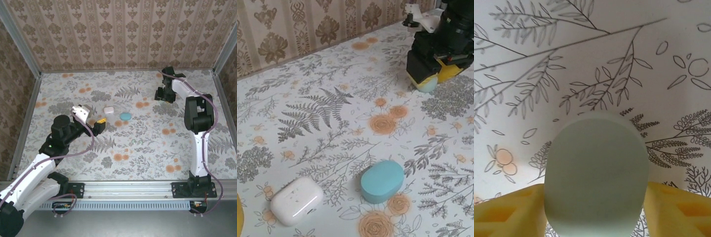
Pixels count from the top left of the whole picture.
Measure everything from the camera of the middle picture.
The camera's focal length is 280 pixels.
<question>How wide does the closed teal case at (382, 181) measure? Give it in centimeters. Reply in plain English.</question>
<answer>For the closed teal case at (382, 181), the width is 6.1 cm.</answer>
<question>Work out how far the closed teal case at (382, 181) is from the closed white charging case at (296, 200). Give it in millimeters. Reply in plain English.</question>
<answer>The closed teal case at (382, 181) and the closed white charging case at (296, 200) sit about 104 mm from each other.</answer>
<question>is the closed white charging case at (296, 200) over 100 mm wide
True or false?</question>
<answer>False.</answer>
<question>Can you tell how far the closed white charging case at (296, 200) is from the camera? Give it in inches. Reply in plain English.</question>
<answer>The closed white charging case at (296, 200) lies at roughly 12.8 in from the camera.</answer>
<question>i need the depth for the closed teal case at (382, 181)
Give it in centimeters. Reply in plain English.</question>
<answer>The estimated depth of the closed teal case at (382, 181) from the camera is 34.2 cm.</answer>
